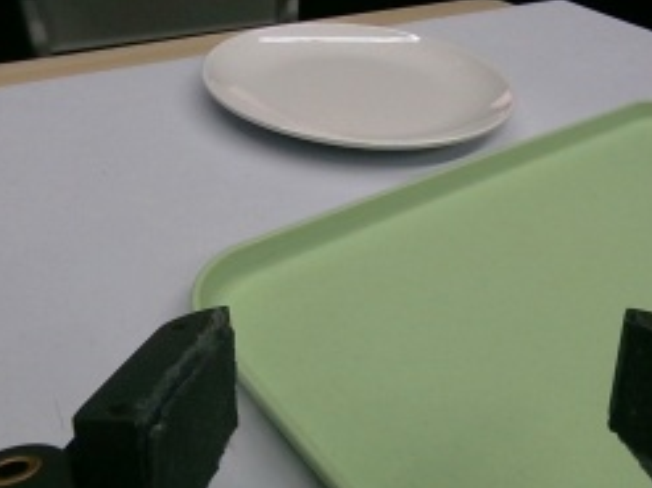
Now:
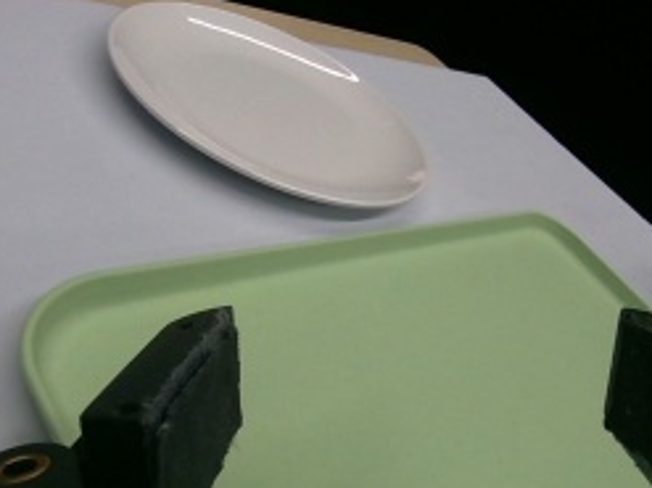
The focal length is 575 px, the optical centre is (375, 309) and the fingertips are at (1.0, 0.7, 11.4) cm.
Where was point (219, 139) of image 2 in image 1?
[314, 124]
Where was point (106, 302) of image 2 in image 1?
[249, 270]
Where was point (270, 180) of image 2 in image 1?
[365, 144]
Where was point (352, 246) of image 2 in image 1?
[451, 178]
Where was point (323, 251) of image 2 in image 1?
[426, 186]
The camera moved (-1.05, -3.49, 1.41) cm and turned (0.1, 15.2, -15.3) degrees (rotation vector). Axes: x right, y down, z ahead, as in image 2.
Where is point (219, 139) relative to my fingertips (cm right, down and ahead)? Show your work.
Same point in image 1: (314, 124)
Lens distortion: small
Corrected for the turn = (314, 124) rotated by (-0.1, -15.2, 15.3) degrees = (209, 84)
Disparity in y = 84 − 139 = -55 px
Pixels from centre = 84 − 309 = -225 px
Depth = (focal length × move down − pixels from centre × move ahead) ÷ disparity = (575 × (-3.49) − (-225) × 1.41) ÷ (-55) = (-2006.75 − (-317.25)) ÷ (-55) = -1689.5 ÷ (-55) = 30.7 cm
Right of the camera = (x − centre x) × depth ÷ focal length = (219 − 375) × 30.7 ÷ 575 = -8.3 cm
Down from the camera = (y − centre y) × depth ÷ focal length = (139 − 309) × 30.7 ÷ 575 = -9.1 cm
Offset = (right, down, depth) − fingertips = (-8.3, -9.1, 30.7) − (1.0, 0.7, 11.4) = (-9.3, -9.8, 19.3) cm
Is that point where the fingertips would close? no
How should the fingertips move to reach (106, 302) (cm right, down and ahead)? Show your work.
Same point in image 1: (249, 270)
Lens distortion: small
Corrected for the turn = (249, 270) rotated by (-0.1, -15.2, 15.3) degrees = (94, 211)
Disparity in y = 211 − 302 = -91 px
Pixels from centre = 211 − 309 = -98 px
Depth = (focal length × move down − pixels from centre × move ahead) ÷ disparity = (575 × (-3.49) − (-98) × 1.41) ÷ (-91) = (-2006.75 − (-138.18)) ÷ (-91) = -1868.57 ÷ (-91) = 20.5 cm
Right of the camera = (x − centre x) × depth ÷ focal length = (106 − 375) × 20.5 ÷ 575 = -9.6 cm
Down from the camera = (y − centre y) × depth ÷ focal length = (302 − 309) × 20.5 ÷ 575 = -0.2 cm
Offset = (right, down, depth) − fingertips = (-9.6, -0.2, 20.5) − (1.0, 0.7, 11.4) = (-10.6, -0.9, 9.1) cm
Is that point where the fingertips would close? no
